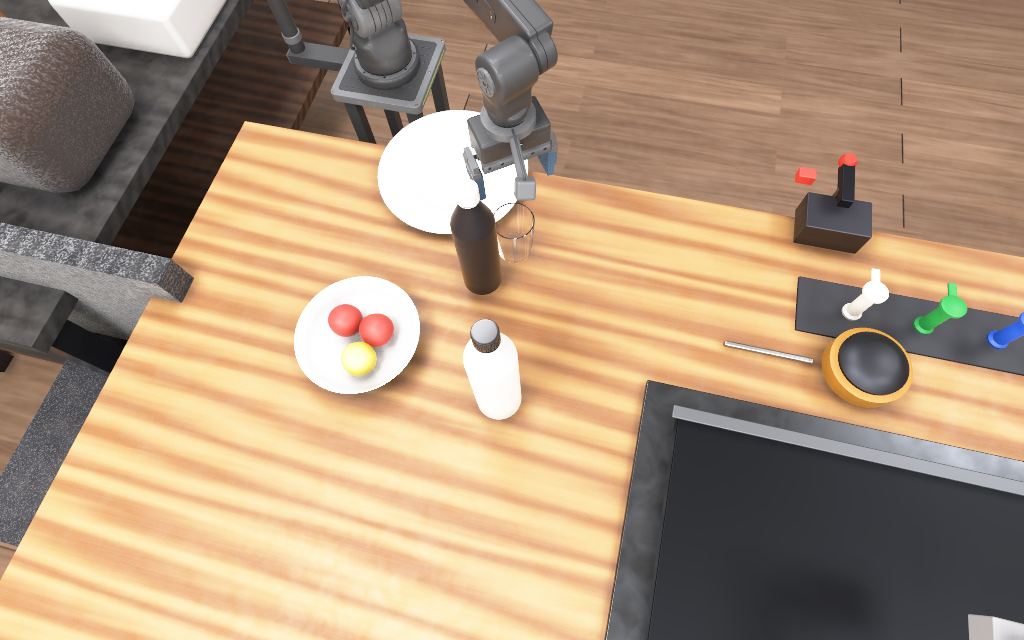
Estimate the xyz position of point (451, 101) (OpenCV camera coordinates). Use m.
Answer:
(-0.241, -0.872, 2.334)

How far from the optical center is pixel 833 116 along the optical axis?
2.229m

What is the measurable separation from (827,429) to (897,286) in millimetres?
296

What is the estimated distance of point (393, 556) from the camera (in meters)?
0.839

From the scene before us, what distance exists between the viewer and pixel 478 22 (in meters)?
2.503

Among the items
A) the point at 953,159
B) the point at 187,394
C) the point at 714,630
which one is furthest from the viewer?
the point at 953,159

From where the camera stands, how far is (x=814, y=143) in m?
2.183

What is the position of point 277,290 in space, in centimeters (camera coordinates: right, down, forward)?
(-40.8, -5.1, 101.8)

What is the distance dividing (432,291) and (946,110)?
7.493 ft

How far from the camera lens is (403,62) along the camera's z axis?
3.744 feet

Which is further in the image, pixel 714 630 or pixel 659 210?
pixel 659 210

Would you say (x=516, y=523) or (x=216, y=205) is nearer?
(x=516, y=523)

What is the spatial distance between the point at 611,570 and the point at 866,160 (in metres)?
1.993

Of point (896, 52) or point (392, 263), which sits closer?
point (392, 263)

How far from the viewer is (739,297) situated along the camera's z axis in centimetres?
97.8

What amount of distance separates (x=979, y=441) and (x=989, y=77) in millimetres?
2140

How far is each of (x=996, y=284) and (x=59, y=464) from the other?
190.5 centimetres

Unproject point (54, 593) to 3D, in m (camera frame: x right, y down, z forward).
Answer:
(-0.655, 0.392, 0.838)

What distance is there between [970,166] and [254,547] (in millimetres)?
2553

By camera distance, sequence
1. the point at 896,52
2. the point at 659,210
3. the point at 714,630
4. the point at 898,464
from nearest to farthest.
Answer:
1. the point at 714,630
2. the point at 898,464
3. the point at 659,210
4. the point at 896,52

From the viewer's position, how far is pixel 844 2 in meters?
2.464

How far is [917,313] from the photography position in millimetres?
949

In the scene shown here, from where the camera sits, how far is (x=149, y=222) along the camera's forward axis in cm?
175.0
